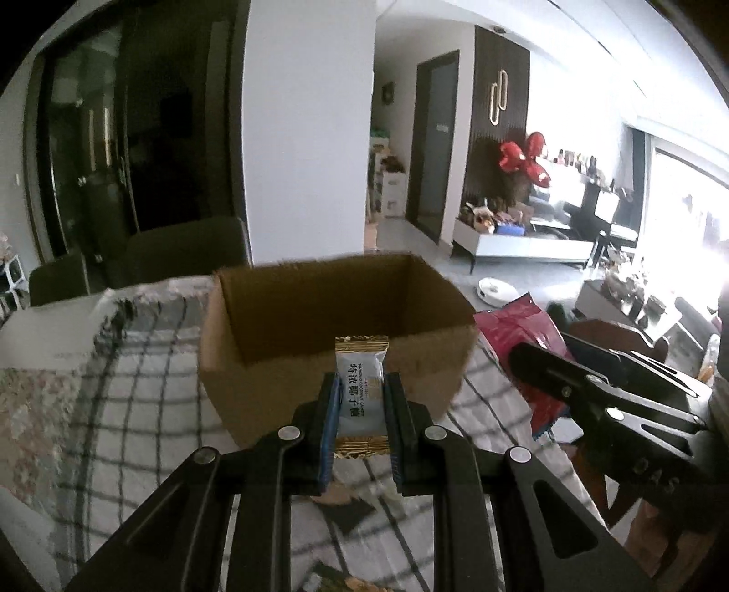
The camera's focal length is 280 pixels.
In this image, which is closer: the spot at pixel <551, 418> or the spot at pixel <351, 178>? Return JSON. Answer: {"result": "spot at pixel <551, 418>"}
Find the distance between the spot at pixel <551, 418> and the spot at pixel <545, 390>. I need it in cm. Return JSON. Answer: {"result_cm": 1.8}
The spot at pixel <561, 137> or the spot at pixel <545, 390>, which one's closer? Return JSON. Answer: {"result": "spot at pixel <545, 390>"}
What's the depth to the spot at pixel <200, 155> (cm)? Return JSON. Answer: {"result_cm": 112.8}
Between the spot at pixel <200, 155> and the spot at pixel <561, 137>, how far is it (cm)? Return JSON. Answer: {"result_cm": 323.4}
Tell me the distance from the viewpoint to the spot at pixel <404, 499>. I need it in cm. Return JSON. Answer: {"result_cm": 22.5}
